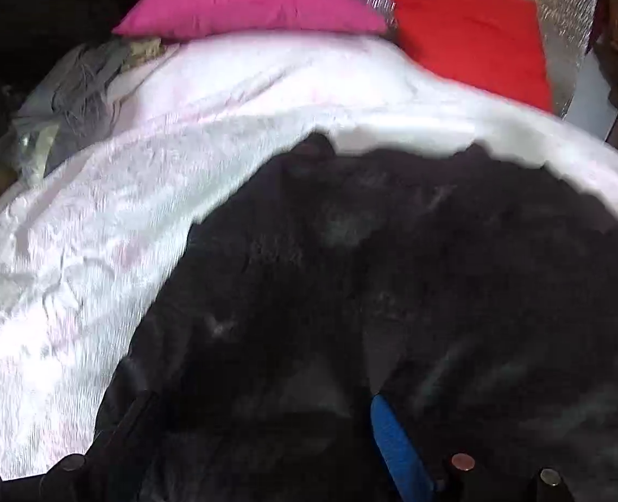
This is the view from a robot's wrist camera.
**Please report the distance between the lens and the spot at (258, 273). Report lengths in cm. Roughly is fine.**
14 centimetres

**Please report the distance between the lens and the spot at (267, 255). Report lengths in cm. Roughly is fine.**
15 centimetres

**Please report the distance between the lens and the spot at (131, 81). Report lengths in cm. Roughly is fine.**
43 centimetres

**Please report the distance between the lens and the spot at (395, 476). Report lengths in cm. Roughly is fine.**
8 centimetres

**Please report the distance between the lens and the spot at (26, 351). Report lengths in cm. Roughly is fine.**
17 centimetres

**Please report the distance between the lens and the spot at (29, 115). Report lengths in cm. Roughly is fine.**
31 centimetres

